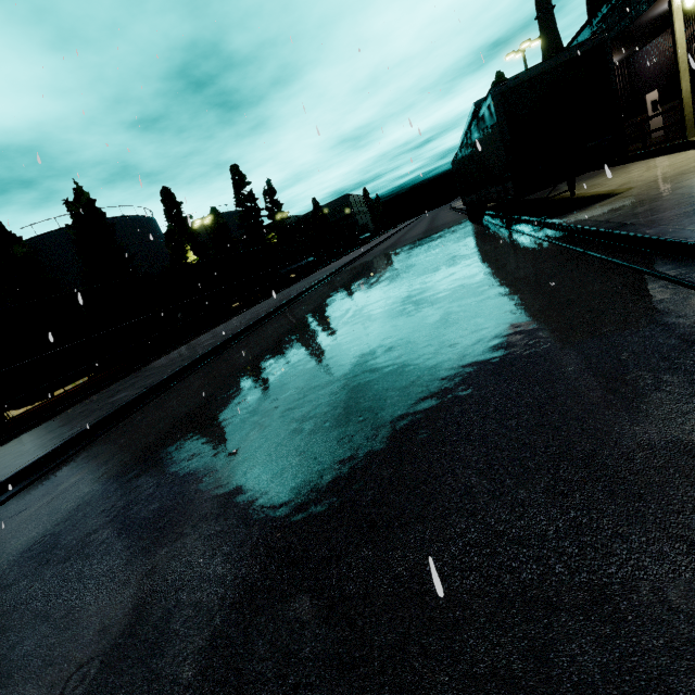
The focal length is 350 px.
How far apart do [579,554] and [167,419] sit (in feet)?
23.6

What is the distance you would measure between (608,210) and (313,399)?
308 inches

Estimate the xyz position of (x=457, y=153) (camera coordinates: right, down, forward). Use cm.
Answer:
(577, -1015, 1819)

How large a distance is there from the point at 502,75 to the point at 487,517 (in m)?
69.8

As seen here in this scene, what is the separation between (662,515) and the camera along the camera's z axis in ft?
5.68

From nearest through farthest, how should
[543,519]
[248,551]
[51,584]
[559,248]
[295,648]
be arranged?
[295,648] → [543,519] → [248,551] → [51,584] → [559,248]

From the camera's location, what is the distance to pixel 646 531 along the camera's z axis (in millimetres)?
1693

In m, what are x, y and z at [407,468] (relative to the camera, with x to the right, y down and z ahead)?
(0.49, 0.98, 2.81)

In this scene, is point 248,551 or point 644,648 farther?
point 248,551

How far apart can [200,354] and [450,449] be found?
11.2m

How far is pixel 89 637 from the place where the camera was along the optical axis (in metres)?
2.47

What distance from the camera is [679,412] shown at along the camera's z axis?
7.45 ft

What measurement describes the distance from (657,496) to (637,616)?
68cm

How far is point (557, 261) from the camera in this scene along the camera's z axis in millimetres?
6570

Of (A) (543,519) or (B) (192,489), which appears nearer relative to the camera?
(A) (543,519)

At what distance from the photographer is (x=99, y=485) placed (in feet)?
16.9

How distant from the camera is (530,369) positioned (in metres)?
3.45

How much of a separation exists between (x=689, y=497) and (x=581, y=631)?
0.92m

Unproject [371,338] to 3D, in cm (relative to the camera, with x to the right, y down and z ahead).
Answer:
(47, -18, 670)

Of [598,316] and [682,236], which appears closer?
[598,316]

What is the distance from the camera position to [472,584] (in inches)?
70.2

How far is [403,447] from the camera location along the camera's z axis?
10.1 feet

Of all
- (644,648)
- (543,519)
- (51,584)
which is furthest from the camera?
(51,584)
